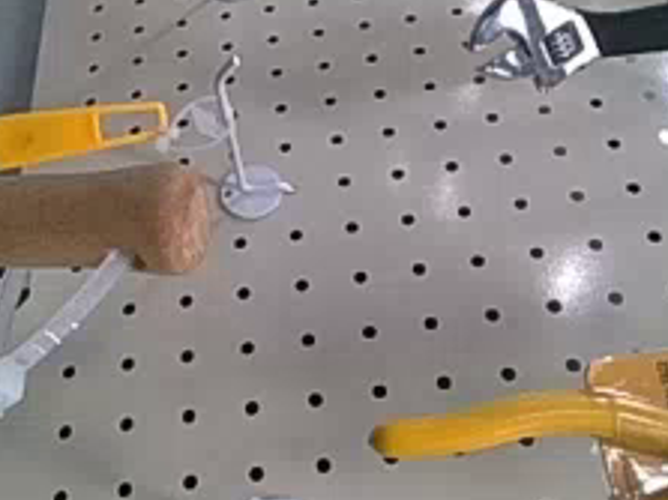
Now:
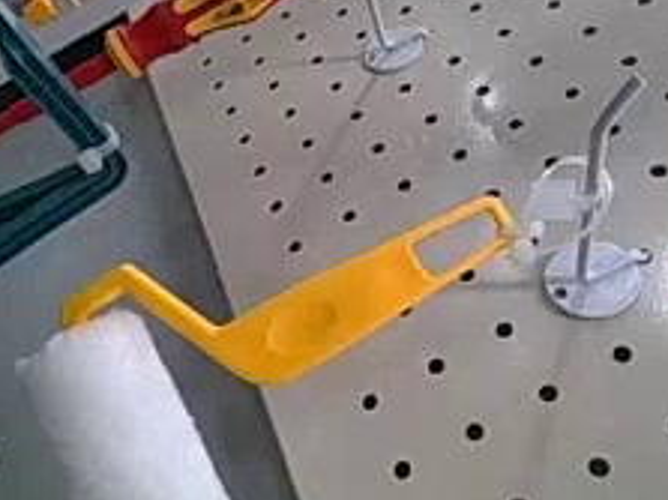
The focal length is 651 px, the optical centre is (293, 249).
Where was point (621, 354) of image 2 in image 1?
[240, 243]
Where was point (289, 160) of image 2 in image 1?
[119, 37]
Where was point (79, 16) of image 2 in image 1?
out of view
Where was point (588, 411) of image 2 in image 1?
[200, 269]
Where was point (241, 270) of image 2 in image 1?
[45, 105]
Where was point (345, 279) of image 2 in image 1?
[47, 121]
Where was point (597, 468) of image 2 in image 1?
[186, 302]
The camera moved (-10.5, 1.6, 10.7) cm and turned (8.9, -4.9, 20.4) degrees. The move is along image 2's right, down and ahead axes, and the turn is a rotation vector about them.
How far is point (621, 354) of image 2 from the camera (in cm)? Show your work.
Match in image 1: (240, 243)
Lens distortion: small
With the camera's turn undone = (240, 243) rotated by (-8.9, 4.9, -20.4) degrees = (314, 352)
Disparity in x = 314 - 621 = -307 px
Pixels from centre = 314 - 293 = 21 px
Depth = (focal length × move right - pixels from centre × move ahead) / disparity = (651 × (-10.5) - 21 × 10.7) / (-307) = (-6835.5 - 224.7) / (-307) = -7060.2 / (-307) = 23.0 cm
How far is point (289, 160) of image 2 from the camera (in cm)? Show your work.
Match in image 1: (119, 37)
Lens distortion: small
With the camera's turn undone = (119, 37) rotated by (-8.9, 4.9, -20.4) degrees = (139, 205)
Disparity in x = 139 - 289 = -150 px
Pixels from centre = 139 - 293 = -154 px
Depth = (focal length × move right - pixels from centre × move ahead) / disparity = (651 × (-10.5) - (-154) × 10.7) / (-150) = (-6835.5 - (-1647.8)) / (-150) = -5187.7 / (-150) = 34.6 cm
